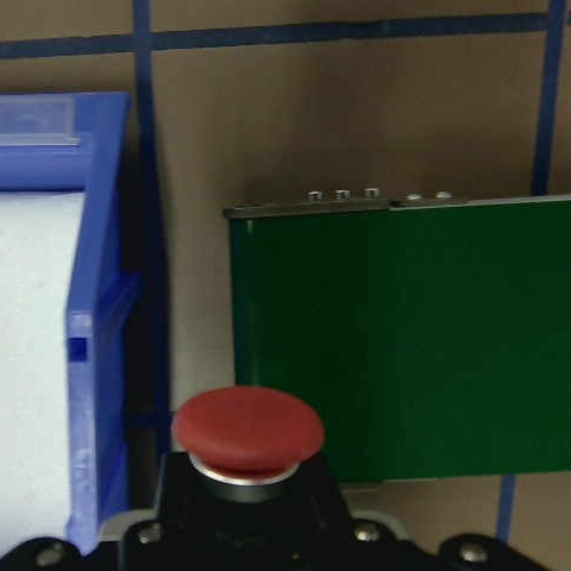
### The red button — how wide is it in reality?
39 millimeters or so.

